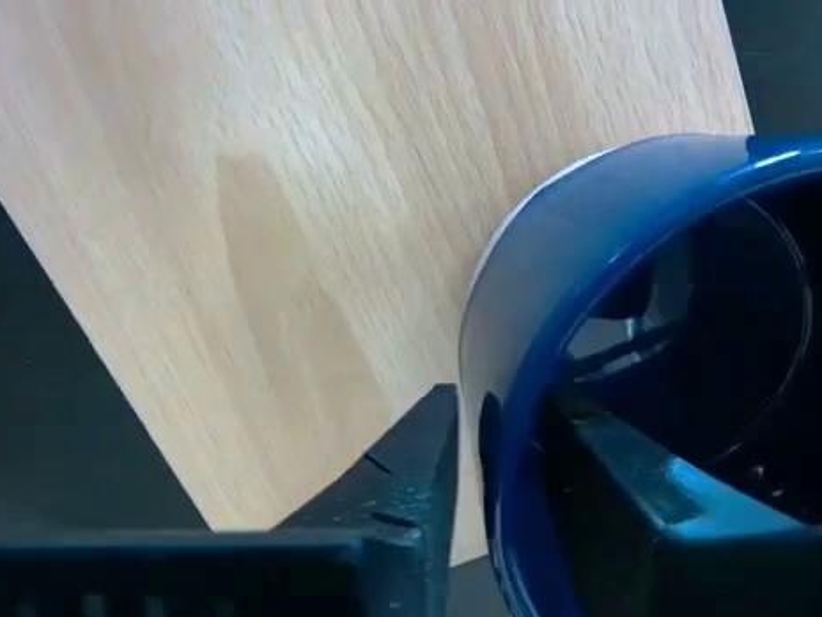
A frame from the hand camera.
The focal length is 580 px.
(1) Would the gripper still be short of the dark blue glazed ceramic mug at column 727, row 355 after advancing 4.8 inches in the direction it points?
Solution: no
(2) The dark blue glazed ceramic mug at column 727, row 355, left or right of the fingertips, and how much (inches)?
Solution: right 2.7
